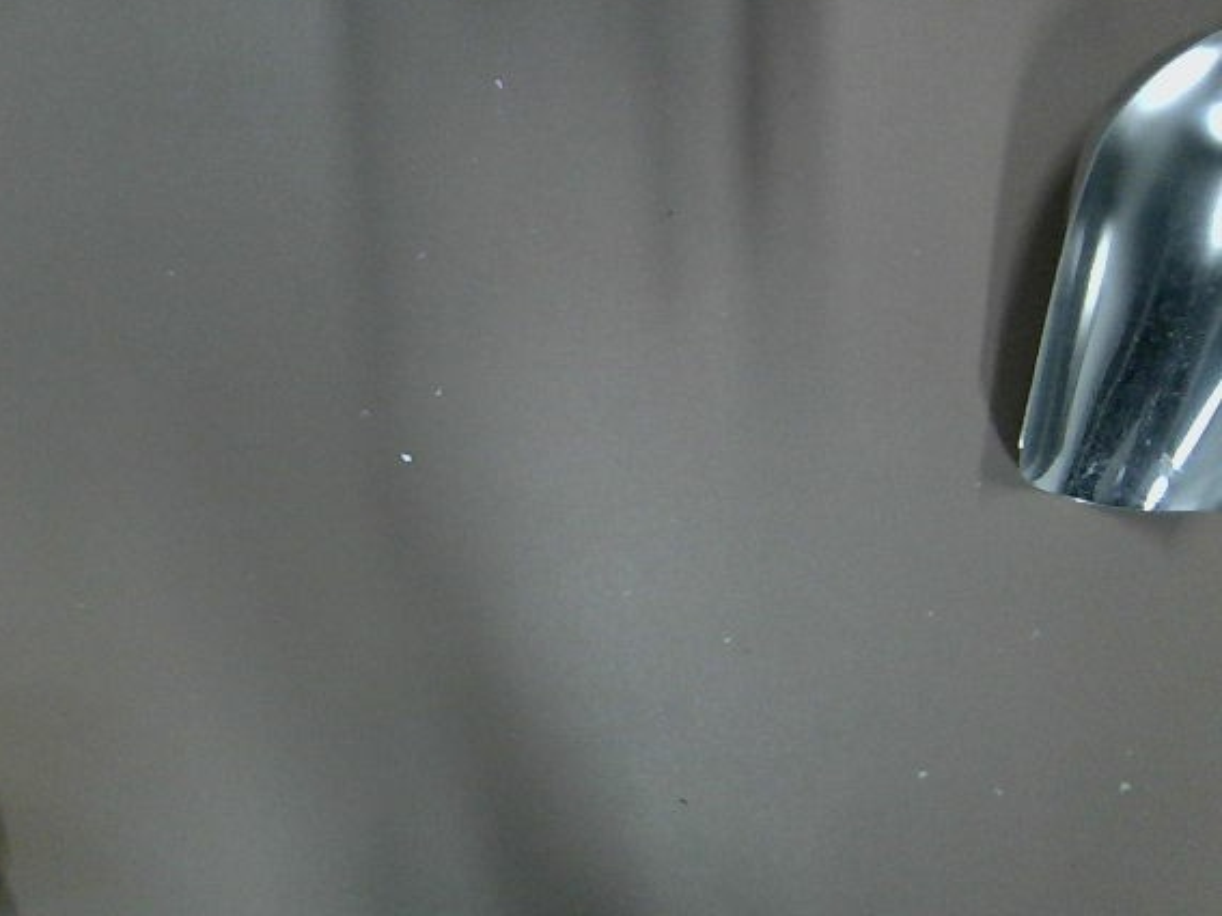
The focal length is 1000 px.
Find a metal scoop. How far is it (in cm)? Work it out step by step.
Location: (1123, 425)
Opposite edges: (1120, 108), (1120, 505)
Span in the image = 505 - 108 = 397 px
Real span ≈ 12.0 cm
Depth = focal length · real span / span in the image = 1000 · 12.0 / 397 = 30.2 cm
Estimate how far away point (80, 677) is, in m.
0.327
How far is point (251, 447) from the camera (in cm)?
31.7
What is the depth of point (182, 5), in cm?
29.9
